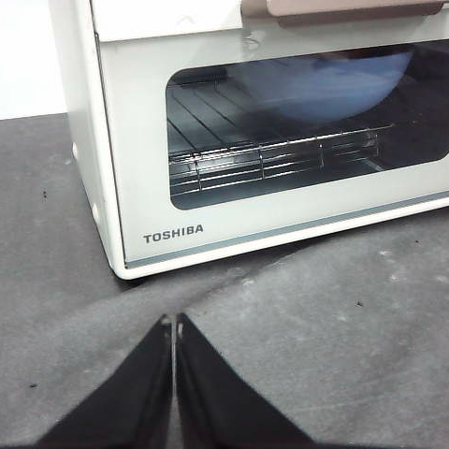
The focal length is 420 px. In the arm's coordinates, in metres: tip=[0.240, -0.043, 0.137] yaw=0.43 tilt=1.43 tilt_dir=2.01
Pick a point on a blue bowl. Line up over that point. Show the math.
Blue bowl: pixel (322, 89)
Where the gripper would land: below the image
Gap right in the image ~ 0.106 m
Gap up in the image ~ 0.222 m
Image right, in the arm's axes = (cos(yaw), sin(yaw)) = (cos(0.43), sin(0.43)) = (0.909, 0.417)
Image up, in the arm's axes = (-sin(yaw), cos(yaw)) = (-0.417, 0.909)
Move = gap right * image right + gap up * image up = 0.106 * (0.909, 0.417) + 0.222 * (-0.417, 0.909) = (0.004, 0.246) m
New position = tip + move = (0.240, -0.043) + (0.004, 0.246) = (0.244, 0.203) m
Distance to move = sqrt(0.004**2 + 0.246**2) = 0.246 m
Lined up before the move (within 0.02 m)? 0.246 >= 0.02, so no
